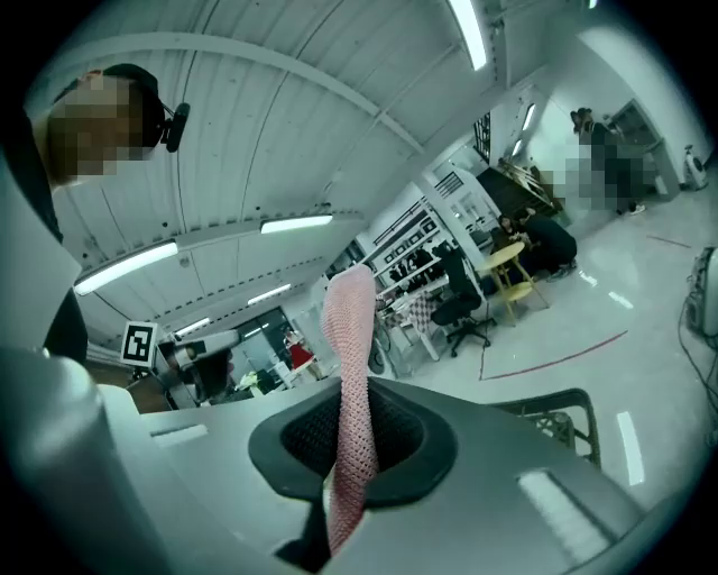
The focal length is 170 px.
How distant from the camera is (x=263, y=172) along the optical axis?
4.981ft

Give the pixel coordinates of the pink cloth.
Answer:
(349,382)

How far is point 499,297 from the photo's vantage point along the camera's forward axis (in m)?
2.125

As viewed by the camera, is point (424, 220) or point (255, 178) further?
point (424, 220)

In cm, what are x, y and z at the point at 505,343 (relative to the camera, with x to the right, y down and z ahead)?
(140.3, 48.7, 128.2)

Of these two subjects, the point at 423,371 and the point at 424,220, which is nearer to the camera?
the point at 423,371

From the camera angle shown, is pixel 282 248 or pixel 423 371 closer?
pixel 423 371

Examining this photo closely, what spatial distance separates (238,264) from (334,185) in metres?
2.204

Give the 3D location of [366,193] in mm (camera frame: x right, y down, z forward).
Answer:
(161, -1991, 3149)

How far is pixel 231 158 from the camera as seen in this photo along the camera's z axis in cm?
114.7

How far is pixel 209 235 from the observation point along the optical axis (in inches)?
63.20

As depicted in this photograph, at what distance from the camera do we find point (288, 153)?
58.42 inches

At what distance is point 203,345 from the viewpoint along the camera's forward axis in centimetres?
19.2

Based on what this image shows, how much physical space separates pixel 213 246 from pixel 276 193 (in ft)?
3.891

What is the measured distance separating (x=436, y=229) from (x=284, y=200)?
2382 millimetres

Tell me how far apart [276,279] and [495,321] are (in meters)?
4.404

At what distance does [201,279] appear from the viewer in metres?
2.304

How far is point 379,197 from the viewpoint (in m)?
3.364
